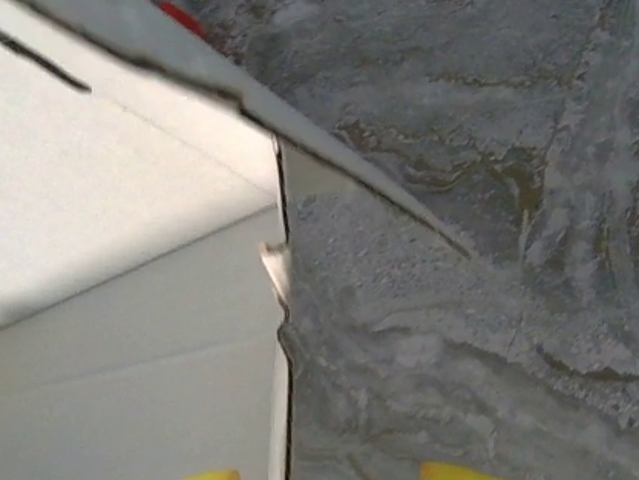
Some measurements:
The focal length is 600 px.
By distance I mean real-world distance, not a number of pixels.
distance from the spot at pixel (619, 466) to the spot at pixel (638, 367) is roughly 1.4 inches
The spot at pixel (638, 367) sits 8.3 inches from the camera.
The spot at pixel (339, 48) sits 13.7 inches from the camera.
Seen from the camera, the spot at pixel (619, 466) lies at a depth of 8.1 inches.
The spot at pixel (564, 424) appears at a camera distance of 8.7 inches.
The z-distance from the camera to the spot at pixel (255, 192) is 5.7 inches.
